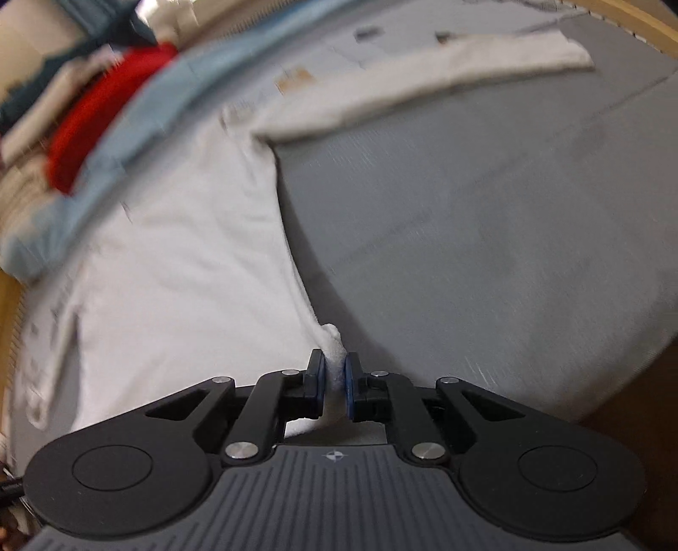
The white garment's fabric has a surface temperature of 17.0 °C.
> what is distance between pixel <255, 261> and the light blue cloth located at <140, 110>
[cm] Number only.
76.9
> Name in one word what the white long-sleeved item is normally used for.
Wearing
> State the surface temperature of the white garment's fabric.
17.0 °C
> How far off is the red garment located at <101, 118> from whoever took this picture (cm)? Number only.
66.9
> Give an estimate of the distance between the red garment located at <101, 118> and pixel <112, 337>. [cm] Number only.
75.6
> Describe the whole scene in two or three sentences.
A dark gripper is holding the edge of a white long-sleeved garment spread out on a grey surface. Along the upper left are folded or bunched fabrics in light blue, red, cream and dark teal. One of the white garment's sleeves stretches out toward the upper right.
